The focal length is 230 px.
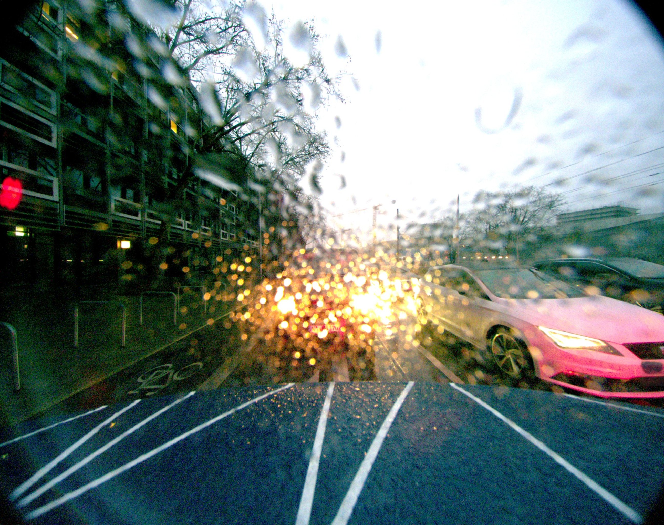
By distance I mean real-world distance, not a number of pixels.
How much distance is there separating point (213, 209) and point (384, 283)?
23.8 m

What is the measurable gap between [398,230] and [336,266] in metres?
34.5

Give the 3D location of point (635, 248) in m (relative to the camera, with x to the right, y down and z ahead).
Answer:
(40.75, -2.19, 31.49)

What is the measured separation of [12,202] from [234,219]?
23563 millimetres

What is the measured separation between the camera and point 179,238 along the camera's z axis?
20530mm

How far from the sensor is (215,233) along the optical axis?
29175 mm

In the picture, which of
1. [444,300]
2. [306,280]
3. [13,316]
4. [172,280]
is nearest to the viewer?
[444,300]

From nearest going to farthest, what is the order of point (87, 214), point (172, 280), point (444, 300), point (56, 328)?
point (444, 300) < point (56, 328) < point (87, 214) < point (172, 280)

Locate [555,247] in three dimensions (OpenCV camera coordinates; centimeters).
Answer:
(4118, -326, 4314)

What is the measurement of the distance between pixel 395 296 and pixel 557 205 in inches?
2793

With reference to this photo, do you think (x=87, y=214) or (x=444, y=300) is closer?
(x=444, y=300)

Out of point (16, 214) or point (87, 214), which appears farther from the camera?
point (87, 214)

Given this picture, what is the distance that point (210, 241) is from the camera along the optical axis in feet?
84.7

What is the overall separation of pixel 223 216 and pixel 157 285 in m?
19.1

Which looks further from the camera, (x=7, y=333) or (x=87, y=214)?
(x=87, y=214)

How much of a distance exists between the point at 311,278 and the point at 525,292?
14.0 feet

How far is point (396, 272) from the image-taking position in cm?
1197

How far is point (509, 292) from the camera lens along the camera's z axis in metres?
4.37

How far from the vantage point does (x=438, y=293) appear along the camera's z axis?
4825mm

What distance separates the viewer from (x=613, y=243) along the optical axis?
33974 mm

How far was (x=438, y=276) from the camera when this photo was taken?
5.04 m

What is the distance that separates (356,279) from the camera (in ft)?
17.9

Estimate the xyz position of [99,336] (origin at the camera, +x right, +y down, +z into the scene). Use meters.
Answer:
(-5.46, 1.68, 5.45)
